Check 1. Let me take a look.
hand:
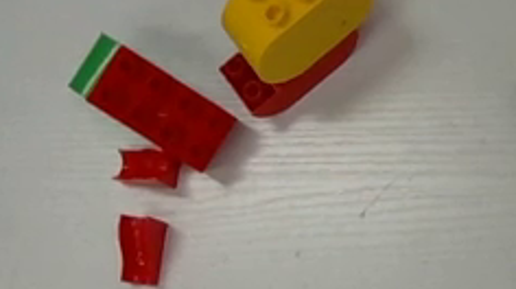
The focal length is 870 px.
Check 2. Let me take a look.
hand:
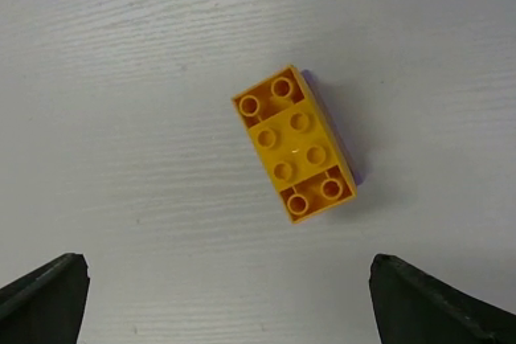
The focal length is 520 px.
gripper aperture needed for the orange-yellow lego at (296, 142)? I'd estimate 3.3 cm.
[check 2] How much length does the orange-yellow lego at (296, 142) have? 6.3 cm, roughly.
